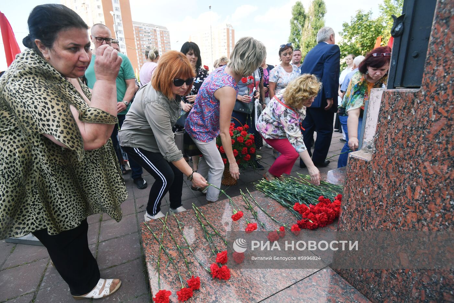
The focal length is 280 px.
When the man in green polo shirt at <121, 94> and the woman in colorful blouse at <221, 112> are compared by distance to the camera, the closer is the woman in colorful blouse.
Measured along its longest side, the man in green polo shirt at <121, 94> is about 1.78 m.
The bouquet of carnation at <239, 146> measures 0.47 m across.
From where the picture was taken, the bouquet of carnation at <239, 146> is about 2.83 m away.
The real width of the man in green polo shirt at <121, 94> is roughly 0.46 m.
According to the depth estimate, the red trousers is 2.54 m from the camera.
